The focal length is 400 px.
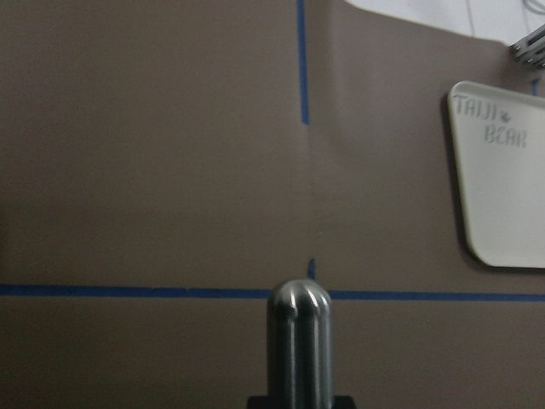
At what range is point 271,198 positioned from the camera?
43.7 centimetres

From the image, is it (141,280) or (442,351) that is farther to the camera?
(442,351)

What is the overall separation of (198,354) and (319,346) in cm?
27.8

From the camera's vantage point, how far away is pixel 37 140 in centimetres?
38.1

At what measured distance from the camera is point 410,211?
487mm

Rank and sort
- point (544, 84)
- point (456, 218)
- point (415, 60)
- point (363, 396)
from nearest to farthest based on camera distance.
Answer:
1. point (363, 396)
2. point (456, 218)
3. point (415, 60)
4. point (544, 84)

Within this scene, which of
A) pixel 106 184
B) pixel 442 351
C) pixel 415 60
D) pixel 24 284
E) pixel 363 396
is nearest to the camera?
pixel 24 284

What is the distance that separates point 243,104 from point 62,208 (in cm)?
21.7

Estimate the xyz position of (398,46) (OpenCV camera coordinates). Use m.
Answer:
(0.163, -0.209, 0.516)

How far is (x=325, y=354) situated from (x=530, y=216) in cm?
52.7

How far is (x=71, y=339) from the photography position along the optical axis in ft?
1.148

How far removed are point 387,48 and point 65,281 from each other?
0.458m

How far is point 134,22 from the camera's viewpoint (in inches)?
16.97

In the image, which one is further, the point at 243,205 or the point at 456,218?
the point at 456,218

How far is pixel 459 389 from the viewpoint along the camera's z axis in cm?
45.4

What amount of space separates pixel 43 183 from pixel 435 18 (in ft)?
1.780

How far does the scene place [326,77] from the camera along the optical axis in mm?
485

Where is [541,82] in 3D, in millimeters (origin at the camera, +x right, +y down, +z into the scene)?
(413, -192, 606)

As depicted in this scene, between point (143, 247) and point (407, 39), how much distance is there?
1.399ft

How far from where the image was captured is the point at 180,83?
0.433m

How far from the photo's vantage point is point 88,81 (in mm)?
406

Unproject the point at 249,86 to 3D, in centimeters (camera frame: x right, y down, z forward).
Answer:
(-2.7, -13.8, 45.5)

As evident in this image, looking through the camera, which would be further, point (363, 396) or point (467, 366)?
point (467, 366)
